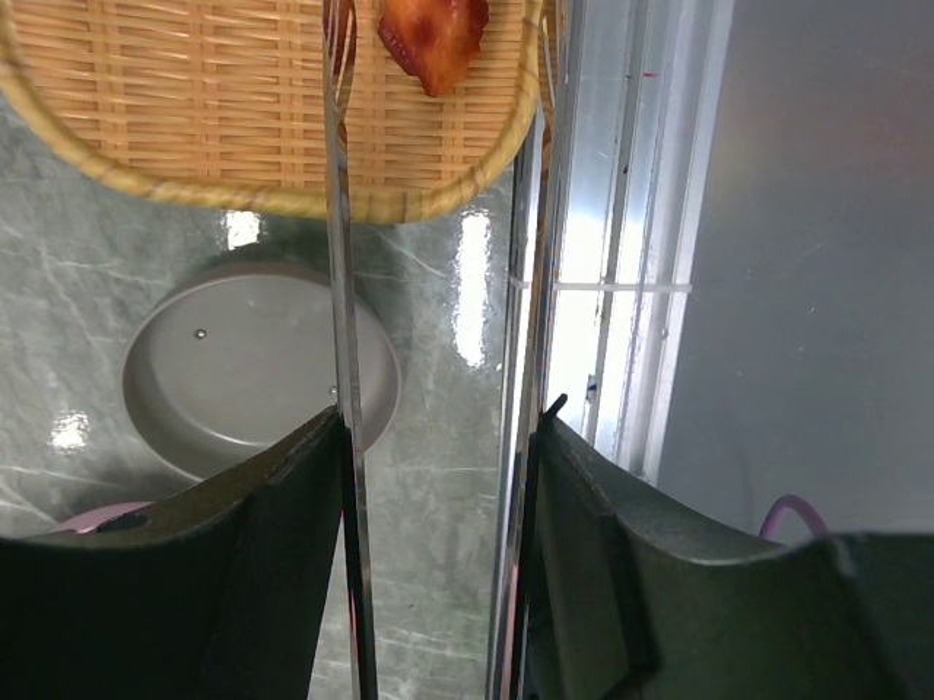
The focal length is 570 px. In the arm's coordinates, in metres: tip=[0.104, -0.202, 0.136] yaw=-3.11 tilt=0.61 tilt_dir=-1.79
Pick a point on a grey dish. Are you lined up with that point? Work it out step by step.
Grey dish: pixel (264, 372)
Going straight down, the gripper lands at: (409, 312)
Error right in the image ≈ -0.068 m
Error up in the image ≈ -0.026 m
Image right, in the arm's axes = (cos(yaw), sin(yaw)) = (cos(-3.11), sin(-3.11)) = (-1.000, -0.032)
Image up, in the arm's axes = (-sin(yaw), cos(yaw)) = (0.032, -1.000)
Move = error right × image right + error up × image up = -0.068 × (-1.000, -0.032) + (-0.026) × (0.032, -1.000) = (0.067, 0.028) m
Target = tip + move = (0.104, -0.202) + (0.067, 0.028) = (0.171, -0.174) m
Distance to move = √(0.067² + 0.028²) = 0.073 m
Lined up (within 0.02 m)? 0.073 ≥ 0.02, so no
